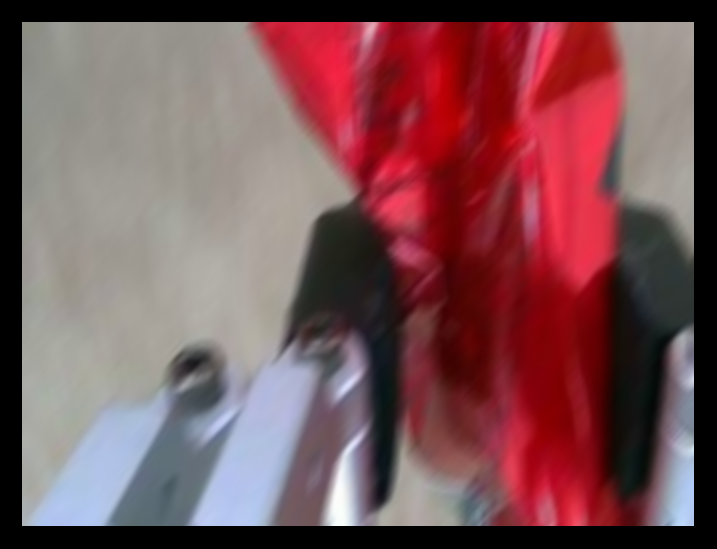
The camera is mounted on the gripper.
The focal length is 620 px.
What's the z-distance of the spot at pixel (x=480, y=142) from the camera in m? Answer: 0.094 meters.
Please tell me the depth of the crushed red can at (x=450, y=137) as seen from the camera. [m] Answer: 0.096 meters.
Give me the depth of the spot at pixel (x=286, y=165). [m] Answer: 0.281 meters.
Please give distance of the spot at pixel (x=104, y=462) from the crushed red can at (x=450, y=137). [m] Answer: 0.058 meters.
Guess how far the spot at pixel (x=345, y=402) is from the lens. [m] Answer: 0.085 meters.
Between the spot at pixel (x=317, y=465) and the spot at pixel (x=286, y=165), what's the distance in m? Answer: 0.213 meters.
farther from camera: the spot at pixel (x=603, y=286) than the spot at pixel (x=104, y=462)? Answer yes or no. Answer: Yes.
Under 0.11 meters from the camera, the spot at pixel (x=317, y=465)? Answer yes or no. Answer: Yes.
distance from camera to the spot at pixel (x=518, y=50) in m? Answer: 0.089 meters.
